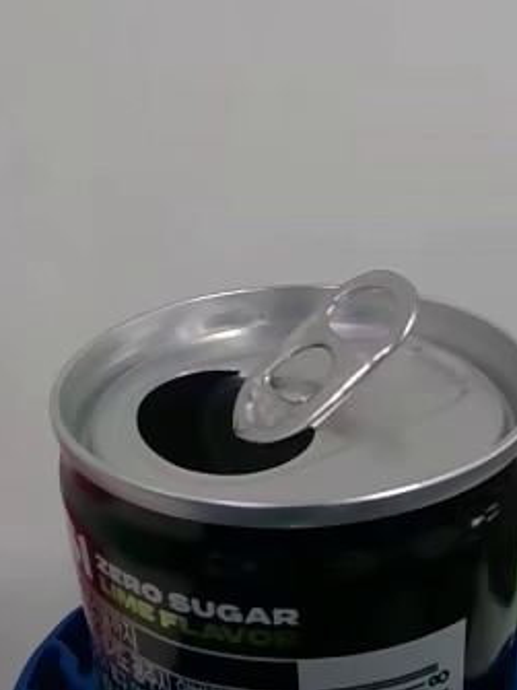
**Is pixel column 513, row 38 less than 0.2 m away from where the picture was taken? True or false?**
false

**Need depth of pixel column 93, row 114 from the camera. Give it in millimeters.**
Close to 325 mm.

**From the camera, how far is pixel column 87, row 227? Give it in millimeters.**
I'd say 339 mm.

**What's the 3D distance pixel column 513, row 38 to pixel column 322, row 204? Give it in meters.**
roughly 0.129 m

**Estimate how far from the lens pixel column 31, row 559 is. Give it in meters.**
0.377 m, roughly.

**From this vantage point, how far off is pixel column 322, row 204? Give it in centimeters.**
I'd say 37.6 cm.

